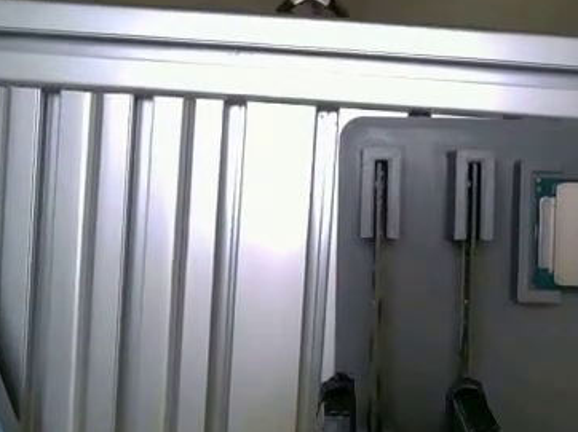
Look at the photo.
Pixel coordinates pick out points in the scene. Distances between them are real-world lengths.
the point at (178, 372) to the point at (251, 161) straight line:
3.8 inches
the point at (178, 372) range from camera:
11.0 inches
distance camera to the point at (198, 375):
10.9 inches
